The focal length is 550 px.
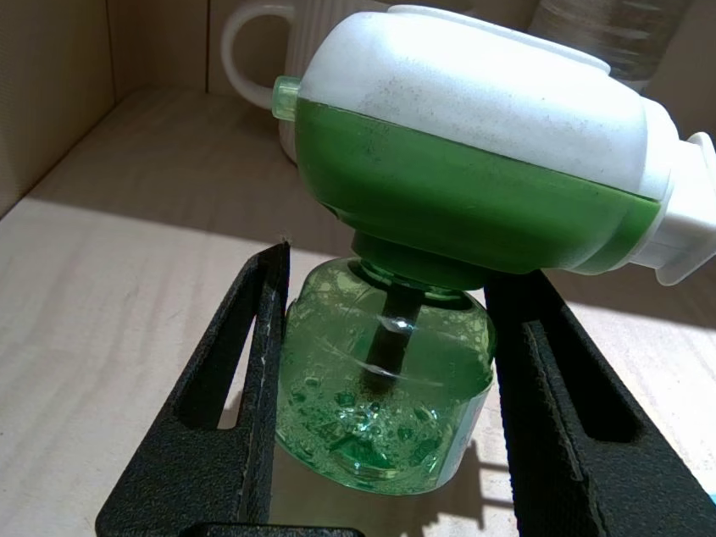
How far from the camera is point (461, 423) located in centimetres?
10.1

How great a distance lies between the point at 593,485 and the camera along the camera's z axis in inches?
2.58

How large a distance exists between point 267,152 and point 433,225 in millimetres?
237

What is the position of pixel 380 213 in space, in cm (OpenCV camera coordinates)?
(0.3, -0.9, 8.8)

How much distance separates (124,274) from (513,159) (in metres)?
0.18

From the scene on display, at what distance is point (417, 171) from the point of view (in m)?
0.08

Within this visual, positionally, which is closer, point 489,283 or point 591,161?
point 591,161

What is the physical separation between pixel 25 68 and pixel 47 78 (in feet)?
0.06

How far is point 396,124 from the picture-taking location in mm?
80

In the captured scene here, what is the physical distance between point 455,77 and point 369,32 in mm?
14

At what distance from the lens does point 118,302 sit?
0.20m

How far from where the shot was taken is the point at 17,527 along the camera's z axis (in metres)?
0.13

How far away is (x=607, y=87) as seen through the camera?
0.277 ft

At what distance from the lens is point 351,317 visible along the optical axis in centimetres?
9.8

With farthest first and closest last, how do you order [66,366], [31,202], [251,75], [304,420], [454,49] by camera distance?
[251,75], [31,202], [66,366], [304,420], [454,49]

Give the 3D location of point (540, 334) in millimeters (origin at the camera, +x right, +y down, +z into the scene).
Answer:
(30, 11, 90)

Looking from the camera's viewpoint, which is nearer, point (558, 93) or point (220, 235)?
point (558, 93)
